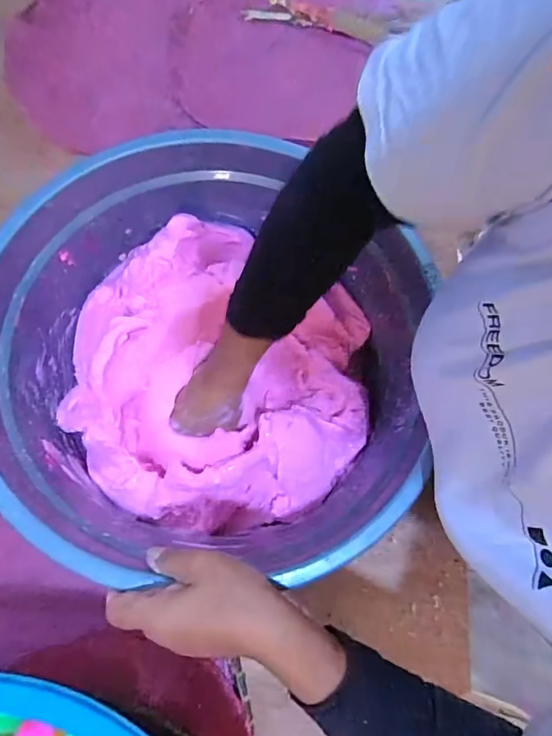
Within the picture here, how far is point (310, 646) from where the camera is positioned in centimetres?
29.2

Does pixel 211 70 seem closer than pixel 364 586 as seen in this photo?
No

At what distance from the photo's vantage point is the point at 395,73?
23.5 centimetres

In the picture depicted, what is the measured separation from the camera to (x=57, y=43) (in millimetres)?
660

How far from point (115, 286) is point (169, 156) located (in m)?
0.15

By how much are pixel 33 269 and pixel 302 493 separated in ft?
1.11

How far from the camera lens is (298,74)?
2.190 feet

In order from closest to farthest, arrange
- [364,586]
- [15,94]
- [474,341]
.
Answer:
[474,341] → [364,586] → [15,94]

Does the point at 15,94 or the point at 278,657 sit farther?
the point at 15,94

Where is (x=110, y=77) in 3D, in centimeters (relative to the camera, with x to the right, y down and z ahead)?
(-24.1, -42.2, 66.4)

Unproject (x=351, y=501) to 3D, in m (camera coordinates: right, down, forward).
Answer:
(0.072, 0.128, 0.439)

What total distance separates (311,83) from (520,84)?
1.924ft

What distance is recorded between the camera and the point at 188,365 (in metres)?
0.48

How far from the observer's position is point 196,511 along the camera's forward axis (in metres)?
0.46

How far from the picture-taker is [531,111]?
0.564ft

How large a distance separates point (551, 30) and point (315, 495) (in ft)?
1.27

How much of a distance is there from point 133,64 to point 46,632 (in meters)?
0.74

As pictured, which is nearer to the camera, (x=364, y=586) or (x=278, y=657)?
(x=278, y=657)

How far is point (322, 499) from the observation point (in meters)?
0.46

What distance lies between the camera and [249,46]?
66.7 cm

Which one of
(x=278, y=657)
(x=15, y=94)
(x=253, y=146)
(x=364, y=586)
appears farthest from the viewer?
(x=15, y=94)

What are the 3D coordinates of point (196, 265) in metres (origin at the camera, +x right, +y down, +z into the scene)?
(-0.088, -0.114, 0.507)

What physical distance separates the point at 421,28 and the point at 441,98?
0.189 feet
